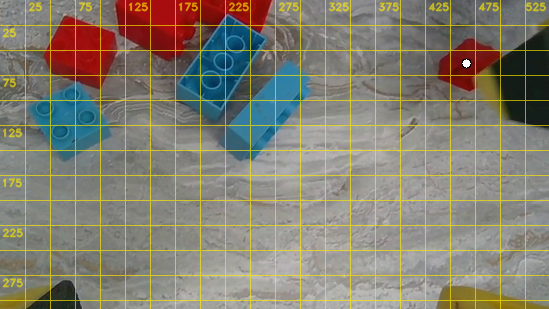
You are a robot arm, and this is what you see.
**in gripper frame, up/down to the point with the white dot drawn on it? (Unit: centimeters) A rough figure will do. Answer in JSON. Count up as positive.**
{"up_cm": 2}

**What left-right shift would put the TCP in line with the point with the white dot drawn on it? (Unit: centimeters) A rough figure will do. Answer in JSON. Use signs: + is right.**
{"right_cm": 17}

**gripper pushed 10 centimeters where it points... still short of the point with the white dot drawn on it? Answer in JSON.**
{"answer": true}

